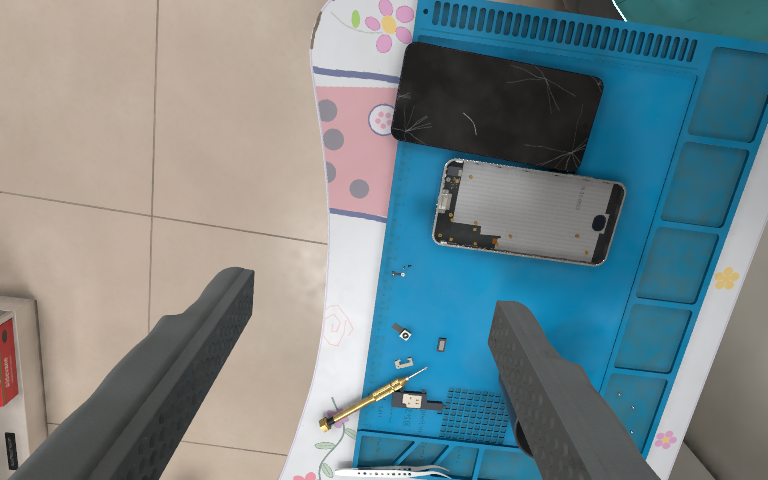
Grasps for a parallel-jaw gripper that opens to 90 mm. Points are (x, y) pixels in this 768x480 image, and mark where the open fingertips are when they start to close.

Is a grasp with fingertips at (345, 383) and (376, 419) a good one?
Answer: Yes

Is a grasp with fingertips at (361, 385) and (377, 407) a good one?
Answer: Yes

